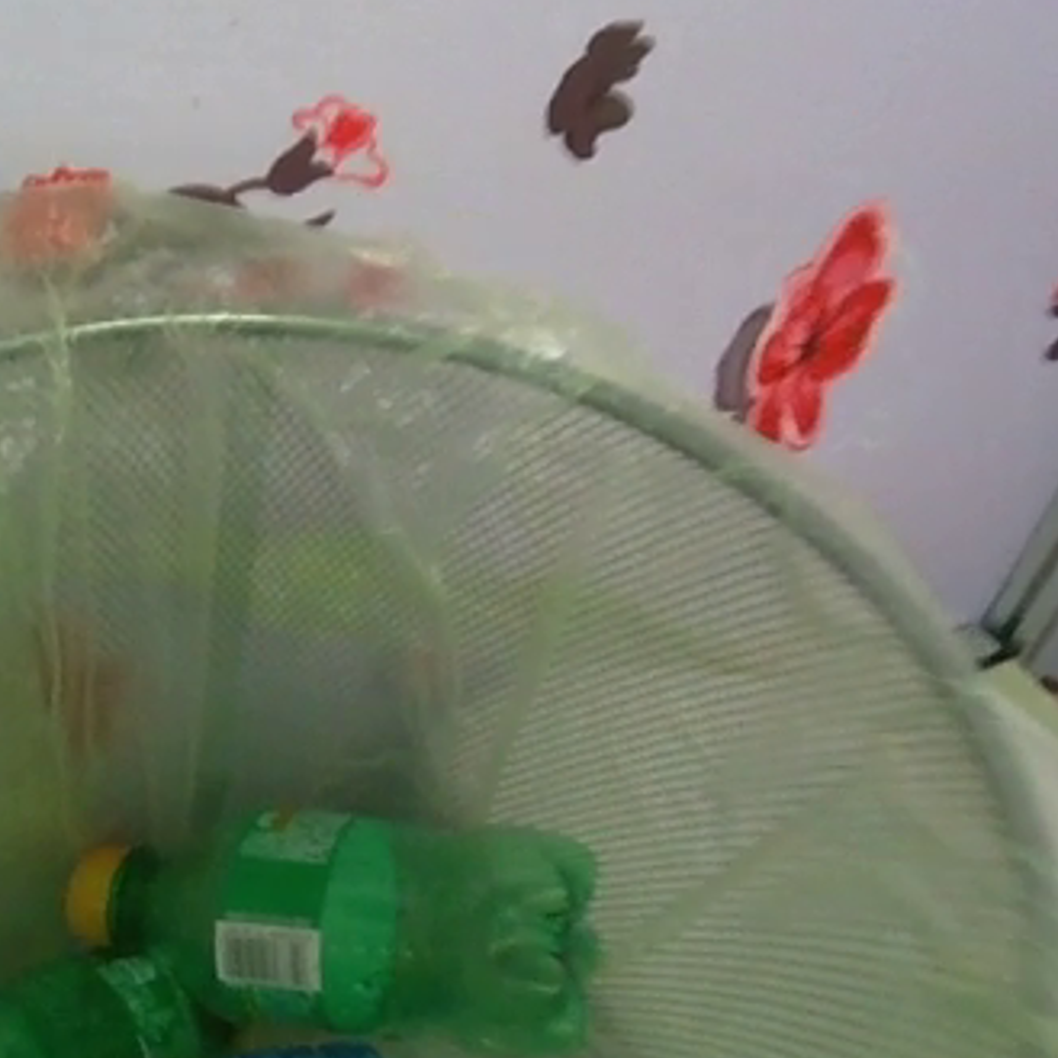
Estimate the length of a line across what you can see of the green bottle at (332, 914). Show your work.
Physical size ≈ 5.7 cm
Endpoints: (321, 1027), (343, 816)
Size in the image = sqrt((343 - 321)^2 + (1027 - 816)^2) = 212 px
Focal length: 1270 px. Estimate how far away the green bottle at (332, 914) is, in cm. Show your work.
Depth = focal length * physical size / size in the image = 1270 * 5.7 / 212 = 34.1 cm
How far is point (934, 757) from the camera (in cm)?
25.1
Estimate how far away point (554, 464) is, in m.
0.330
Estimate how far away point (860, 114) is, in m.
0.441
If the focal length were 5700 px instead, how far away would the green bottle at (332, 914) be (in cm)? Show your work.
Depth = focal length * physical size / size in the image = 5700 * 5.7 / 212 = 153.3 cm
